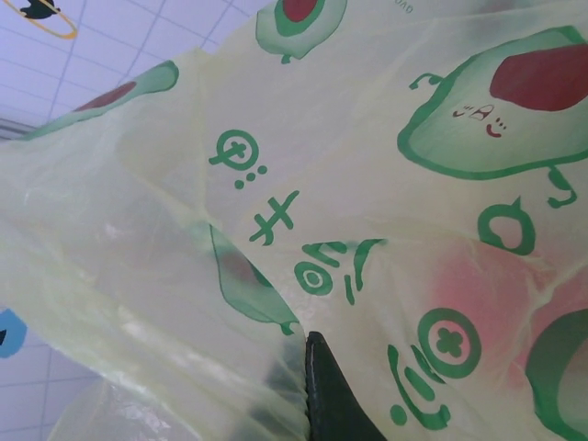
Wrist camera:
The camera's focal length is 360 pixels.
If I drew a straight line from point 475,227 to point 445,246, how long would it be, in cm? 1.4 cm
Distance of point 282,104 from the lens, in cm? 18.4 cm
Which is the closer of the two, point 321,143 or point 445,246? point 445,246
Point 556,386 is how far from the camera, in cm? 11.6 cm
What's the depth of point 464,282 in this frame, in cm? 13.4 cm
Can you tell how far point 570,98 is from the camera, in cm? 13.4 cm
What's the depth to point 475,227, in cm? 14.2 cm
